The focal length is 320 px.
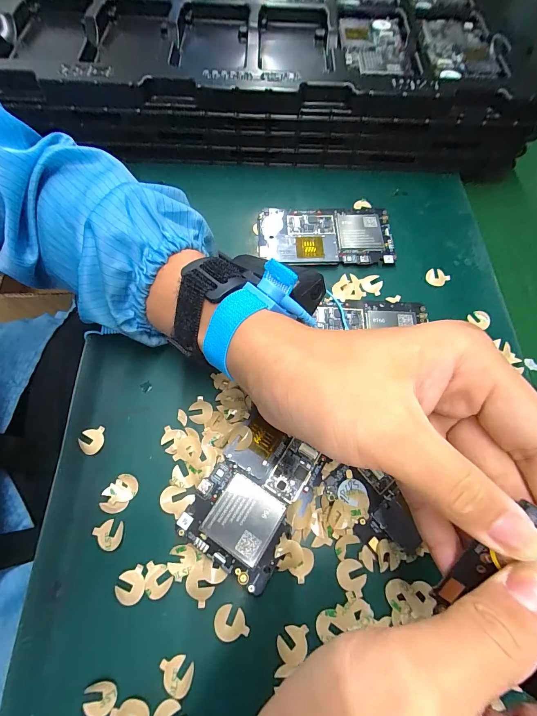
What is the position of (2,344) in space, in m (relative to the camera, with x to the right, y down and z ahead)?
(-0.316, -0.016, 0.382)

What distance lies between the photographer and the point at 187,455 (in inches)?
8.87

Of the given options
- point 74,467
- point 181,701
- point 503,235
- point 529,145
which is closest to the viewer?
point 181,701

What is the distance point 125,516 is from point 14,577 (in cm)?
22.5

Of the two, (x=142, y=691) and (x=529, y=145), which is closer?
(x=142, y=691)

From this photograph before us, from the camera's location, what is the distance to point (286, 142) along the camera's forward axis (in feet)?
1.083

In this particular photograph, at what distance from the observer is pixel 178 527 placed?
0.205 m

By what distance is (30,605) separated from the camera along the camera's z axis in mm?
193

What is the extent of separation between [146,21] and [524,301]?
0.592m

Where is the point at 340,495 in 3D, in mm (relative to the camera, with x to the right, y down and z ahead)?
(48, 93, 215)

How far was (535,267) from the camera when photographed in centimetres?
43.2

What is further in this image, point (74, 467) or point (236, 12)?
point (236, 12)

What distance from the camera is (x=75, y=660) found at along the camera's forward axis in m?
0.179

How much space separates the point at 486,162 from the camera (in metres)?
0.343

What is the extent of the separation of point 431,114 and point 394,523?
35.6cm

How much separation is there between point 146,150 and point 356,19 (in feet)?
0.891

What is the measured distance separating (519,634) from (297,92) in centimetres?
39.2

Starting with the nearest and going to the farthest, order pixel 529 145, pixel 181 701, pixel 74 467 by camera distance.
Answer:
pixel 181 701
pixel 74 467
pixel 529 145

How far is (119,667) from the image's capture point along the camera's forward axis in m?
0.179

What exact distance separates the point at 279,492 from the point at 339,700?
123mm

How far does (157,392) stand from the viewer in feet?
0.804

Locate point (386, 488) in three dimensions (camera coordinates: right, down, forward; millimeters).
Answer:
(80, 89, 219)

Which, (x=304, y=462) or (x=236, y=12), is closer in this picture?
(x=304, y=462)
